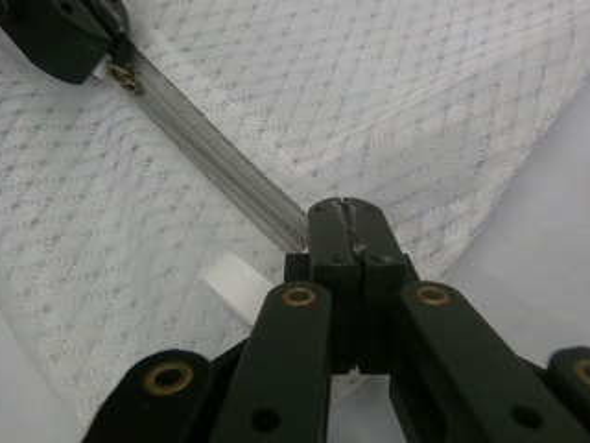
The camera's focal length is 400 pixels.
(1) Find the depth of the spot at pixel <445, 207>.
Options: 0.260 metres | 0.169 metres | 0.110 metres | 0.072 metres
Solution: 0.110 metres
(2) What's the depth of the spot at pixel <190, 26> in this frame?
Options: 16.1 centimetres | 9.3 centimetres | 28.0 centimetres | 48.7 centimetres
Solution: 16.1 centimetres
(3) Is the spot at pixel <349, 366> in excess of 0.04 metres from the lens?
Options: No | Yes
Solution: Yes
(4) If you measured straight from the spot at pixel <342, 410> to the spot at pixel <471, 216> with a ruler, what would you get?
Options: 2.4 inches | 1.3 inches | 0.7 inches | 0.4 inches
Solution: 2.4 inches
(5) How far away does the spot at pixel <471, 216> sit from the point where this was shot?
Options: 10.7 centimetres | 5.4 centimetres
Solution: 10.7 centimetres
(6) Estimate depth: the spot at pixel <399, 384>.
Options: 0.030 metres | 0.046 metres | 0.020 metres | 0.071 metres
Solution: 0.071 metres
